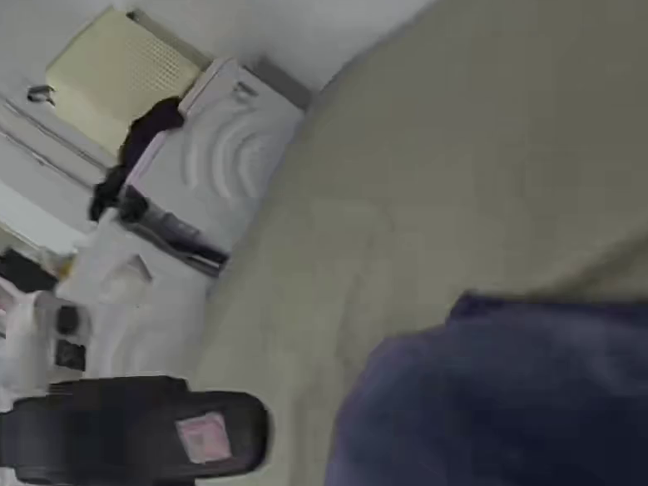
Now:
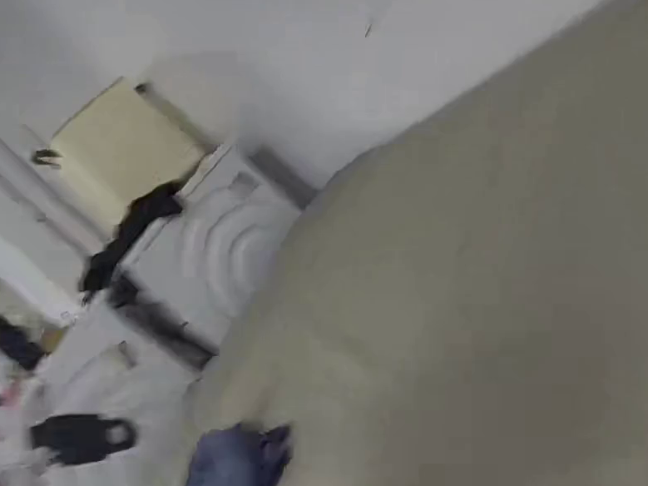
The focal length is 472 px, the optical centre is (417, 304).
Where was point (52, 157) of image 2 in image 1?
[47, 93]
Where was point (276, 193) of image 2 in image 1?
[276, 98]
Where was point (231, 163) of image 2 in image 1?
[228, 74]
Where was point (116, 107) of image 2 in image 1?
[107, 36]
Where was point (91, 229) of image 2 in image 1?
[93, 163]
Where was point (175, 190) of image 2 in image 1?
[174, 104]
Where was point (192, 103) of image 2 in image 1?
[185, 21]
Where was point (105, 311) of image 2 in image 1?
[115, 227]
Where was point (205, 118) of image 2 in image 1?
[198, 36]
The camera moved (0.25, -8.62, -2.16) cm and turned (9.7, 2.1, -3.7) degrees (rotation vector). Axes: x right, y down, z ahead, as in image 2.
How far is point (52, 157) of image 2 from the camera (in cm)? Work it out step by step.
Same point in image 1: (47, 93)
Lens distortion: too large to triangulate
Depth ≈ 125.2 cm
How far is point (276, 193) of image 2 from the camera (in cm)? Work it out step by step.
Same point in image 1: (276, 98)
Lens distortion: too large to triangulate
Depth ≈ 149.1 cm
